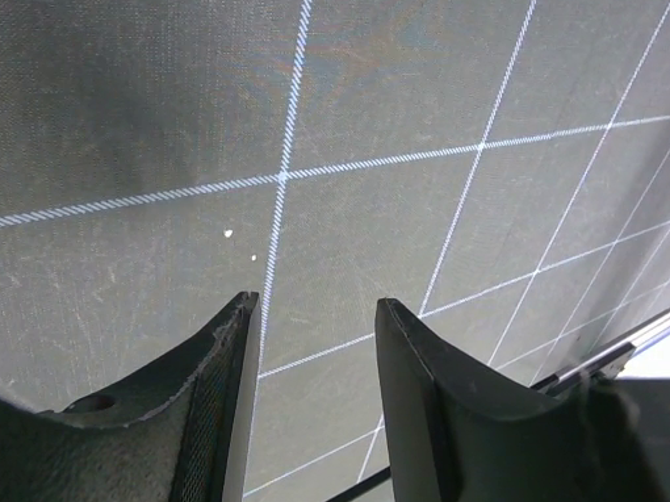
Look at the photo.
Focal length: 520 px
For this image, determine the depth of the point at <300, 451>. In cm, please. -> ~31.6 centimetres
Given 6.7 centimetres, is the point at <71, 142> nearer the camera than that? Return a boolean. -> false
distance the point at <256, 422> and the point at <477, 301>
In cm, please. -> ~15.7 centimetres
The point at <256, 422> nearer to the lens than the point at <247, 138>? Return a boolean. -> false
Kindly provide the distance between the point at <430, 414> and the point at <300, 451>. In cm, please. -> ~26.4 centimetres
